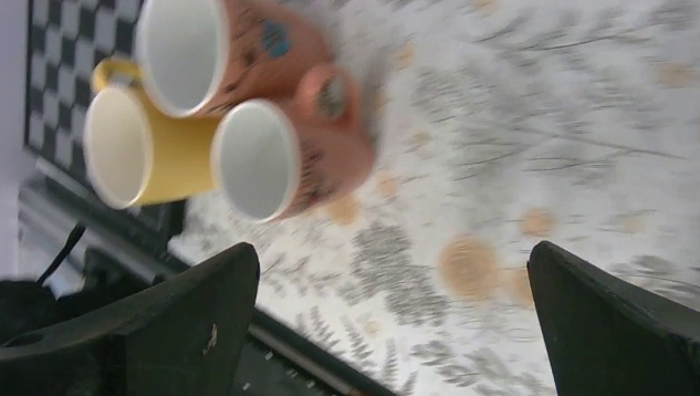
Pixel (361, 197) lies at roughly 34.2 cm from the camera.
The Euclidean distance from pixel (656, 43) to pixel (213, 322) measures 23.3 cm.
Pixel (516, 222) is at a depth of 27.3 cm.
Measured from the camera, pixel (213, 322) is 11.7 cm away.
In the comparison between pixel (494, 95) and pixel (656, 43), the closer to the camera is pixel (656, 43).
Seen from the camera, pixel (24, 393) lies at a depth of 6.1 cm.
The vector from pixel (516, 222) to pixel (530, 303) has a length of 4.8 cm.
